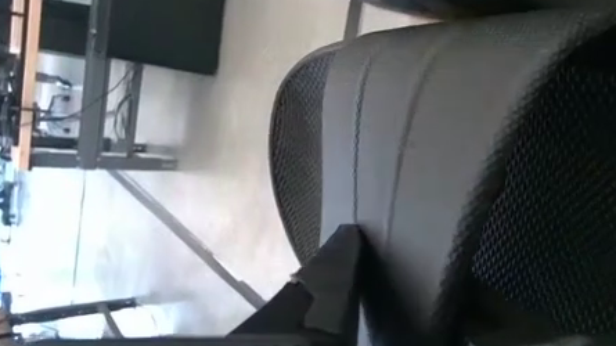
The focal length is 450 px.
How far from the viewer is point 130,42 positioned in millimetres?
1884

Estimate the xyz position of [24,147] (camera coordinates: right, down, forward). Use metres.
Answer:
(-1.146, -0.104, 1.862)

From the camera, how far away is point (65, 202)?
10.715 ft

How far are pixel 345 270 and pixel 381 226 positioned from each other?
0.017 m

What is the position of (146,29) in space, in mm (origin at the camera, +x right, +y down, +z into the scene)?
(-679, -602, 1906)

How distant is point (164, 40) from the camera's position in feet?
6.438

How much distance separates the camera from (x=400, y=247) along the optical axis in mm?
83

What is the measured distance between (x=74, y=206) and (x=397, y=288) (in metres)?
3.589

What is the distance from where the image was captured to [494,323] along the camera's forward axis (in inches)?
2.36

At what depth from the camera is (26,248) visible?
128.15 inches

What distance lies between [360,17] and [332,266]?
1598 mm

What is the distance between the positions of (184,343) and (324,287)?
0.039 m

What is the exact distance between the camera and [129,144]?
7.276 feet

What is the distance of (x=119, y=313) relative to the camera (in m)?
2.609

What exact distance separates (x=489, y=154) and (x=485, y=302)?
2.2 cm

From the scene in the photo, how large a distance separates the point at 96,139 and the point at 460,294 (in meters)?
2.138

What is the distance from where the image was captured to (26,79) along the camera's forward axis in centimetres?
183.4

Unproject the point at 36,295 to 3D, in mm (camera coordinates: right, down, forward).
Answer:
(-1939, 878, 3303)
